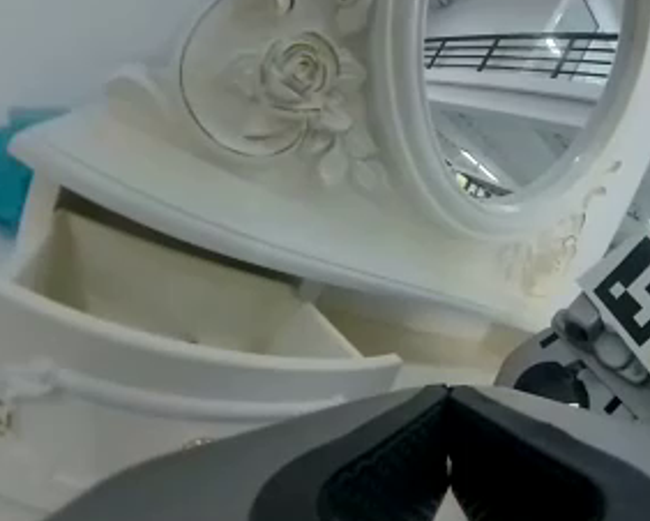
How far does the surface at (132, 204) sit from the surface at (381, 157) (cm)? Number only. 23.6
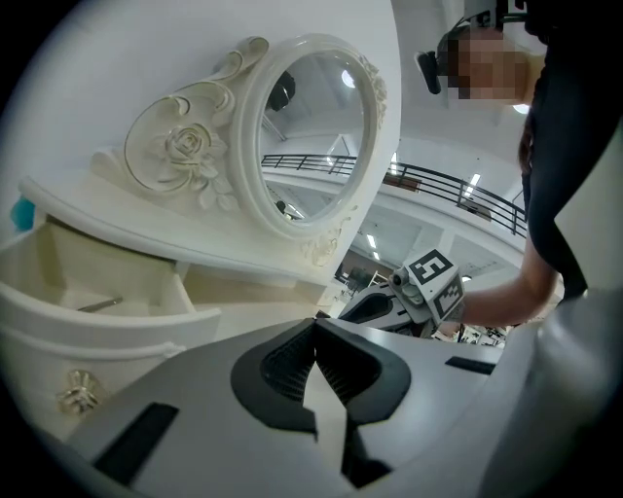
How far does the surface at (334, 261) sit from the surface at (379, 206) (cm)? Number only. 298.6
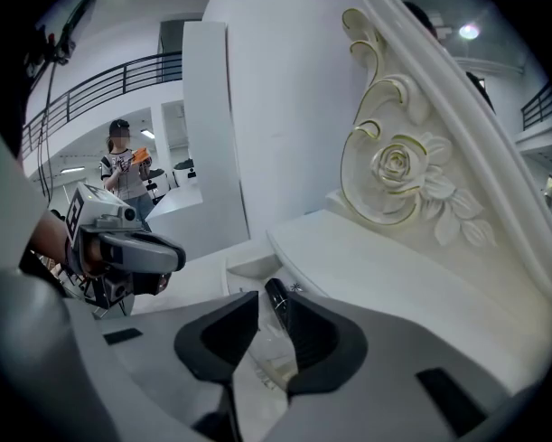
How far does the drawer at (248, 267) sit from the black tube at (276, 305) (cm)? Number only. 6.3
